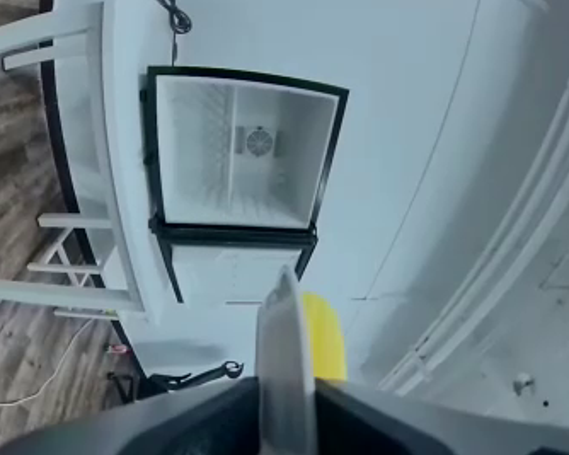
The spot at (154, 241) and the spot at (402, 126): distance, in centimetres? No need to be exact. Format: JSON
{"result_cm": 132}
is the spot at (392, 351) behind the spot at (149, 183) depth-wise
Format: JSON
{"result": true}
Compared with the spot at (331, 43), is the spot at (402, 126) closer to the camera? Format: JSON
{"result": false}
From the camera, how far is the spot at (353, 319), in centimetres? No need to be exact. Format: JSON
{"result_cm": 220}
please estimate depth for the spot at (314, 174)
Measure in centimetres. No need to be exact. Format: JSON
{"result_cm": 71}
